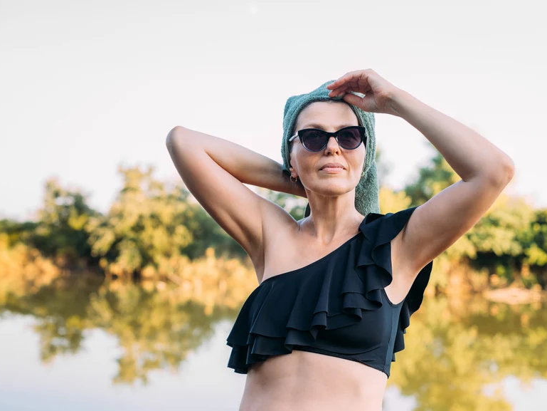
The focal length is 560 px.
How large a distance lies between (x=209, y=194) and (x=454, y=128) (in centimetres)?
69

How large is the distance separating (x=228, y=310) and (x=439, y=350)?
5468mm

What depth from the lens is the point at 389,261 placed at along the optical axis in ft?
4.67

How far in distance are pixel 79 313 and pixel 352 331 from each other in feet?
42.2

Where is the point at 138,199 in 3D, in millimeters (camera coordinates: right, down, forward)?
(-5545, -263, 23017)

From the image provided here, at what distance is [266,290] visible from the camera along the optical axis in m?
1.53

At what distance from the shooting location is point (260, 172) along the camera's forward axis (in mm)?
1680

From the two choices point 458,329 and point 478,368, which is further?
point 458,329

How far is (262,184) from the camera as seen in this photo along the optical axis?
1.70 m

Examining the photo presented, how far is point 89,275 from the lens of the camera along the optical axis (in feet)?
80.0

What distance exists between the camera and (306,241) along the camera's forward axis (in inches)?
63.0

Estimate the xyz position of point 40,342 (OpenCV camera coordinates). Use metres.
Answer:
(-4.06, 2.38, 9.81)

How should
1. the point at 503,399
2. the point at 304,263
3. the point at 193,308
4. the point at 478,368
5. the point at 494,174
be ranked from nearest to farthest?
the point at 494,174
the point at 304,263
the point at 503,399
the point at 478,368
the point at 193,308

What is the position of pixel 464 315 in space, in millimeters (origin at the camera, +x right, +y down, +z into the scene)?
(4998, 2872, 14492)

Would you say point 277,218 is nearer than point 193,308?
Yes

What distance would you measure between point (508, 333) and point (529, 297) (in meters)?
8.15

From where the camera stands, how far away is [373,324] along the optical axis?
1379 mm

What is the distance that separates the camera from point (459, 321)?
13.4 metres

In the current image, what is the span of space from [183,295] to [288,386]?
54.7 ft

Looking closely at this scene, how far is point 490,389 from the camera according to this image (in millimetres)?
8089

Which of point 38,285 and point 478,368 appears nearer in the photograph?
point 478,368

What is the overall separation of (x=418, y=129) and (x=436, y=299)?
1817 cm

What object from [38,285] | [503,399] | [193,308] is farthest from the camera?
[38,285]
